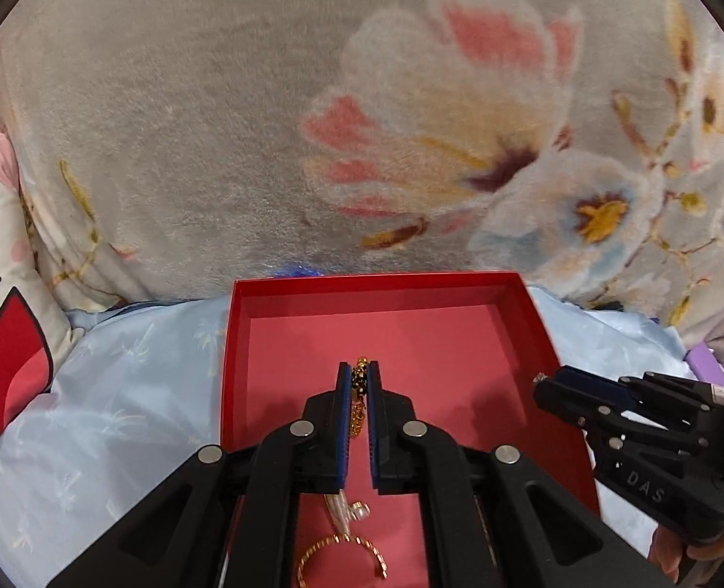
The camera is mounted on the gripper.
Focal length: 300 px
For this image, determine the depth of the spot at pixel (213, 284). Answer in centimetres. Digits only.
26.8

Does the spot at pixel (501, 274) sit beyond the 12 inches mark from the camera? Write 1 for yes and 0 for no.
0

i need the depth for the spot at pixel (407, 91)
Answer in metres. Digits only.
0.143

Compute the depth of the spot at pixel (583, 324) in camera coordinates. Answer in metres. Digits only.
0.260

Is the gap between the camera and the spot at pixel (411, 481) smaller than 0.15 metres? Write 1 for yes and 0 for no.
1

